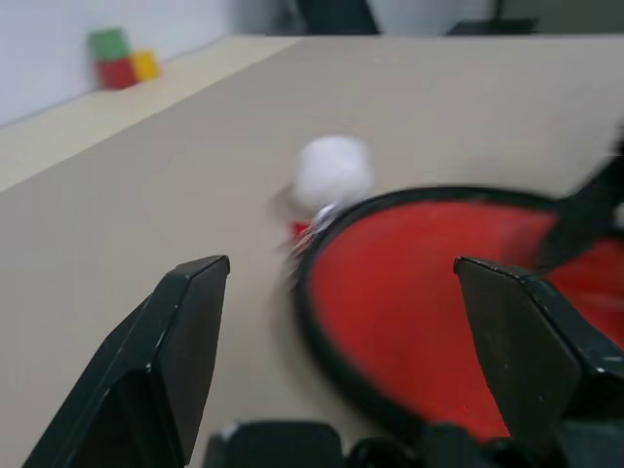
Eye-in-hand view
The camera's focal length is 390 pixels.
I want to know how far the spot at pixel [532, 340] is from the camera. Roughly 7.0 centimetres.
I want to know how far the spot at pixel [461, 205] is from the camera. Roughly 27.2 centimetres.
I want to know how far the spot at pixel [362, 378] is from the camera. Roughly 16.0 centimetres.
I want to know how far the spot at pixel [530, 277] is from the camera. Roughly 7.7 centimetres.
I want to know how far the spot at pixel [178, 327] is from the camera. Roughly 6.7 centimetres.
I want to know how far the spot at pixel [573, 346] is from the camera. Roughly 6.2 centimetres.
